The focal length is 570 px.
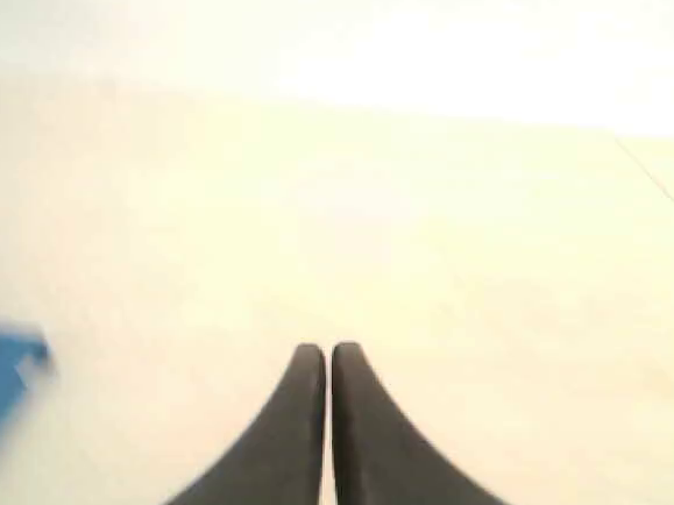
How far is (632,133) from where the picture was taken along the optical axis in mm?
696

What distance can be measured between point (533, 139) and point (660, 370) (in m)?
0.368

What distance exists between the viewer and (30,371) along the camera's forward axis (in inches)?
13.38

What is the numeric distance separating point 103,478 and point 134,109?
18.93 inches

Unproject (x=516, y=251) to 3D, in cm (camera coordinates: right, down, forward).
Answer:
(15.2, -0.1, 48.8)

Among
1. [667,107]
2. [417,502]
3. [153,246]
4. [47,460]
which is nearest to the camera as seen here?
[417,502]

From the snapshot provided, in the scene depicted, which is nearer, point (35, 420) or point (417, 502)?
point (417, 502)

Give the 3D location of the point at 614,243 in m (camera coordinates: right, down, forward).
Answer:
(0.241, -0.008, 0.506)

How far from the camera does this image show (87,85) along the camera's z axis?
2.160 feet

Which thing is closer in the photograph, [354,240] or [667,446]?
[667,446]

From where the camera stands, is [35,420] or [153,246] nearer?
[35,420]

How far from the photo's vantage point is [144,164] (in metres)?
0.574

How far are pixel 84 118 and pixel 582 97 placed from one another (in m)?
0.577

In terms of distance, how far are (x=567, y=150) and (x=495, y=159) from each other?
9.7 centimetres

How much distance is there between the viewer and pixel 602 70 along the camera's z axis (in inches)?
25.44

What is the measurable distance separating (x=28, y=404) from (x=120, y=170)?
28.0 centimetres

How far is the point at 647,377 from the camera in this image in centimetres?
37.8

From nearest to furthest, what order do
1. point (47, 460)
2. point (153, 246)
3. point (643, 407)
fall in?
point (47, 460) → point (643, 407) → point (153, 246)

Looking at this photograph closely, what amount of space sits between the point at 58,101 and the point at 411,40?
413 millimetres

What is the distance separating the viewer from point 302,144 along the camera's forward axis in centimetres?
63.2

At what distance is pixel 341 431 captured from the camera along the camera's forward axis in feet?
0.282

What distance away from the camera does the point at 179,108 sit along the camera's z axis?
674 millimetres

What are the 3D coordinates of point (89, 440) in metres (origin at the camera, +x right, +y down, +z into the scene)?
(-0.136, 0.103, 0.321)
